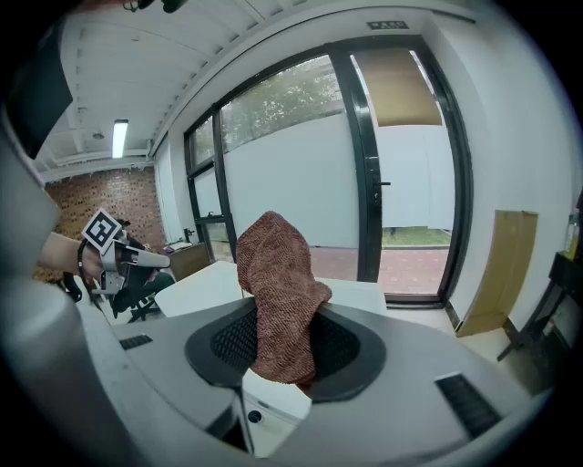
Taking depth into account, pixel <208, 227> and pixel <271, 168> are 1.6 m apart.
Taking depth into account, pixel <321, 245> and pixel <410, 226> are 0.8 m apart.
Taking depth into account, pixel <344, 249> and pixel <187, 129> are 2.9 m apart.
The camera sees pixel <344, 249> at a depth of 1.2 m.
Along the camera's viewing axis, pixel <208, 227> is 2.2 m out.
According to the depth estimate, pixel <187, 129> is 1.6 m from the camera.
